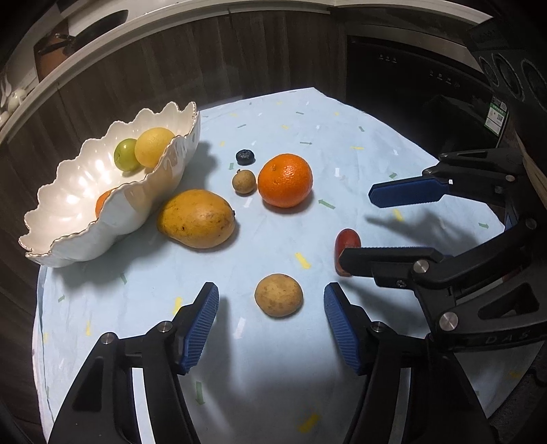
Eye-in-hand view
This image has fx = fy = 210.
1. Would the lemon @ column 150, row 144 get closer to the centre if the camera's view shifted left?
yes
2. If the lemon were moved slightly leftward in the frame, would it get farther from the blueberry in the image?
yes
3. Suppose a tracker confused the two and placed the green fruit @ column 126, row 161 at the blueberry's location. In the image, is its error toward the right or left?
right
4. To place a cup beside the orange @ column 285, row 179 on the side away from the green fruit @ column 126, row 161, should it go left or right of the orange @ column 285, row 179 in the image?
right
